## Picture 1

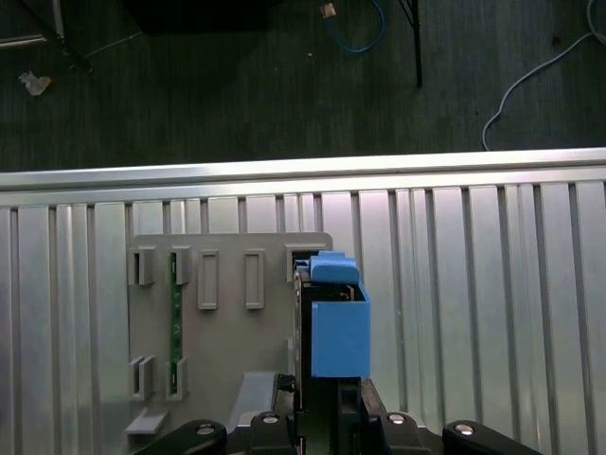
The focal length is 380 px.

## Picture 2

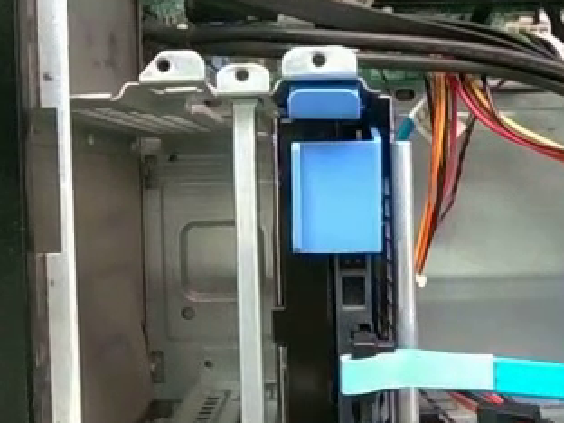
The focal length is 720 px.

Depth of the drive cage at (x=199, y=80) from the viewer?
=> 16.8 centimetres.
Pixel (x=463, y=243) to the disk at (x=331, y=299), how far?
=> 16.4 centimetres.
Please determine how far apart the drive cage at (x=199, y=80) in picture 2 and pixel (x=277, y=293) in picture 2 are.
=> 5.4 centimetres.
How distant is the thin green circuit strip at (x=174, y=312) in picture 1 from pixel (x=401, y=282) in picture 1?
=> 23.1 centimetres.
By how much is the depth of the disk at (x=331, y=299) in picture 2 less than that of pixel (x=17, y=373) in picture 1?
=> 20.7 centimetres.
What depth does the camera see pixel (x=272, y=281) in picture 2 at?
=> 17.6 centimetres.
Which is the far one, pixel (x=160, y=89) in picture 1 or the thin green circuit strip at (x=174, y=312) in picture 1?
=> Pixel (x=160, y=89) in picture 1.
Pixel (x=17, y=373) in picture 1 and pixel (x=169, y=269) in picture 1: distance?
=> 20.3 centimetres.
